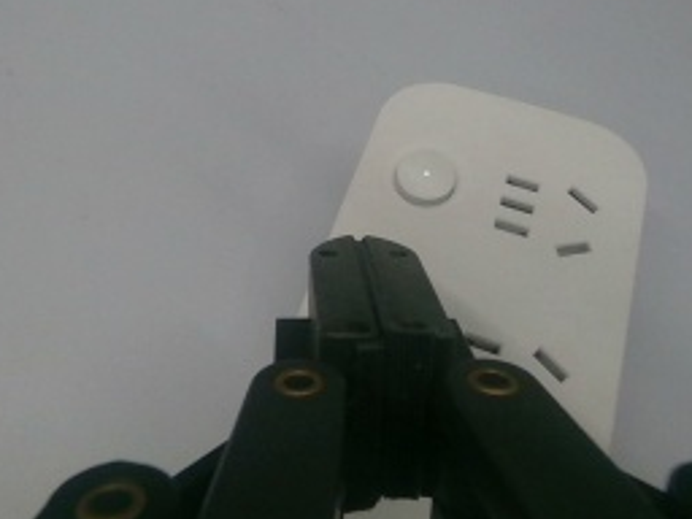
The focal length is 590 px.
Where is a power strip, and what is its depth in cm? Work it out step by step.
Position in the image: (496, 185)
Opposite edges: (382, 114), (627, 305)
Apparent span = sqrt((627 - 382)^2 + (305 - 114)^2) = 311 px
Actual span: about 7.1 cm
Distance = focal length * actual span / apparent span = 590 * 7.1 / 311 = 13.5 cm
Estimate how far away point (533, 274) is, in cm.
12.8
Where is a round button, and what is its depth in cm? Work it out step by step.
Position in the image: (423, 174)
Opposite edges: (396, 177), (455, 177)
Apparent span = 455 - 396 = 59 px
Actual span: about 1.4 cm
Distance = focal length * actual span / apparent span = 590 * 1.4 / 59 = 14.0 cm
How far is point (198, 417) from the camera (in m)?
0.147
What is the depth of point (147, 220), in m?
0.173
